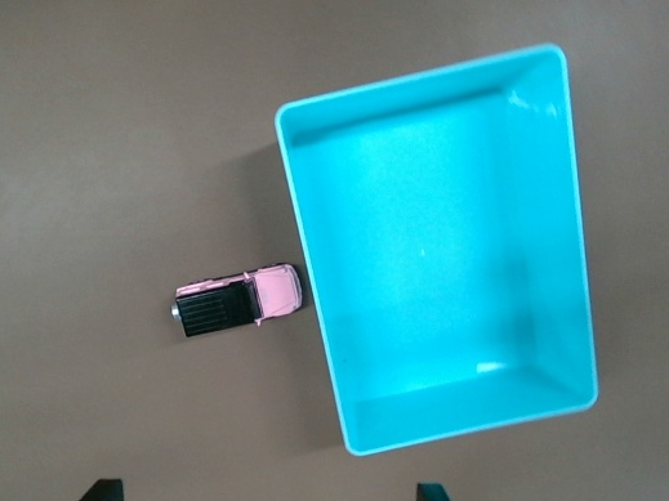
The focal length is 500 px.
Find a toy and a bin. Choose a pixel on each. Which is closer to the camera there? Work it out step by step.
Toy: at (240, 299), depth ≈ 50.3 cm
Bin: at (549, 219), depth ≈ 45.6 cm
Comparison: 45.6 < 50.3
Closer: bin
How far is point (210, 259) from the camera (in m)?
0.52
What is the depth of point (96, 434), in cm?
55.4
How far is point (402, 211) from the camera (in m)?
0.51
